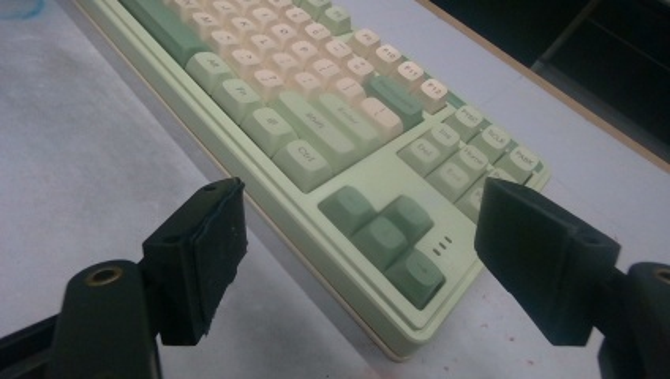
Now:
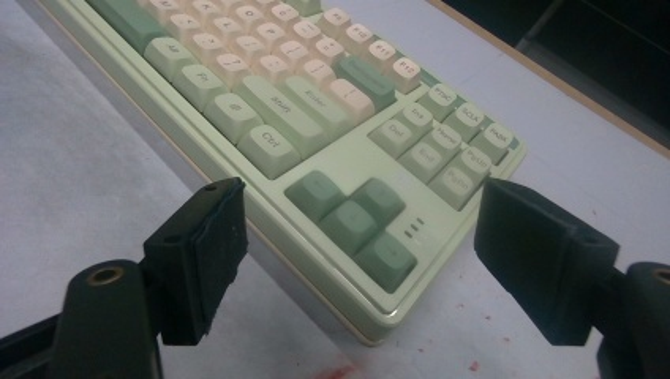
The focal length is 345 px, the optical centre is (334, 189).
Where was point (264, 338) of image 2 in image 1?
[295, 349]
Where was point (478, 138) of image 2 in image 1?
[503, 160]
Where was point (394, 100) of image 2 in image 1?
[421, 119]
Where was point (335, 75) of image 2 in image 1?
[366, 93]
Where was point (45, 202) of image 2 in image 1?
[90, 206]
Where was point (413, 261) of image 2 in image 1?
[442, 279]
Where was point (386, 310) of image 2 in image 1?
[416, 326]
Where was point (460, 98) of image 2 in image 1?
[486, 120]
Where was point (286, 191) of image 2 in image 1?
[320, 205]
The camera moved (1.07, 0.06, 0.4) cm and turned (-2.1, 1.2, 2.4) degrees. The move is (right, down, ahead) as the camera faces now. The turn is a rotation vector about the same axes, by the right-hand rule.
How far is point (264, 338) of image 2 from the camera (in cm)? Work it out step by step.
Match in image 1: (295, 349)
Lens distortion: small
Without the rotation = (295, 349) rotated by (2.1, -1.2, -2.4) degrees = (295, 336)
Parallax in x = 295 - 264 = 31 px
Pixels from centre = 295 - 334 = -39 px
Depth = (focal length * move right - pixels from centre * move ahead) / parallax = (345 * 1.07 - (-39) * 0.4) / 31 = (369.15 - (-15.6)) / 31 = 384.75 / 31 = 12.4 cm
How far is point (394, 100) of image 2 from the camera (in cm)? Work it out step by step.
Match in image 1: (421, 119)
Lens distortion: small
Without the rotation = (421, 119) rotated by (2.1, -1.2, -2.4) degrees = (411, 103)
Parallax in x = 411 - 394 = 17 px
Pixels from centre = 411 - 334 = 77 px
Depth = (focal length * move right - pixels from centre * move ahead) / parallax = (345 * 1.07 - 77 * 0.4) / 17 = (369.15 - 30.8) / 17 = 338.35 / 17 = 19.9 cm
